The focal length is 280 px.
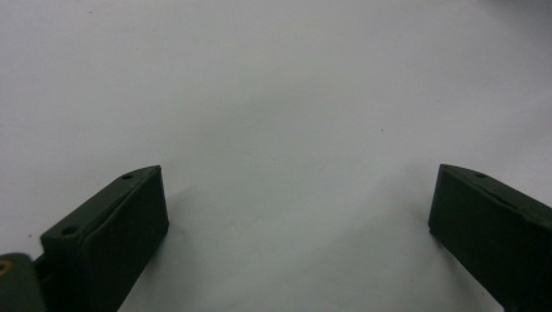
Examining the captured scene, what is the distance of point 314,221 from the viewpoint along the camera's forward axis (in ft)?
0.42

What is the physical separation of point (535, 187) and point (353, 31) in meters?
0.13

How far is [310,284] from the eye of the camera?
11.7 cm

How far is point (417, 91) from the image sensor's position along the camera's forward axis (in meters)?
0.16

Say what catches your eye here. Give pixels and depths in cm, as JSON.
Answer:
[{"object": "white table", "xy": [274, 91], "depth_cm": 16.0}]

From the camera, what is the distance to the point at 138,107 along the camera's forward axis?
0.15 m

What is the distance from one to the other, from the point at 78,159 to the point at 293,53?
0.13 meters

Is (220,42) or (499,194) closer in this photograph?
(499,194)

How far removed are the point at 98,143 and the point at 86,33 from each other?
0.272ft

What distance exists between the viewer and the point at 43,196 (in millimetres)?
128

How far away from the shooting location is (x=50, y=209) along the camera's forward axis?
0.13m

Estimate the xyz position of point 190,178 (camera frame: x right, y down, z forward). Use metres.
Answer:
(-0.041, 0.011, 0.135)

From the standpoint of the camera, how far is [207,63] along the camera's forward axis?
167 mm

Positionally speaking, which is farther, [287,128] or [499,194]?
[287,128]

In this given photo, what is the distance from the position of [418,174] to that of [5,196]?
0.19 metres

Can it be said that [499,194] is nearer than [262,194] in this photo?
Yes

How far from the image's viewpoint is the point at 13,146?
0.451ft

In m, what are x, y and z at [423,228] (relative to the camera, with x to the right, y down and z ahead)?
(0.067, 0.033, 0.128)
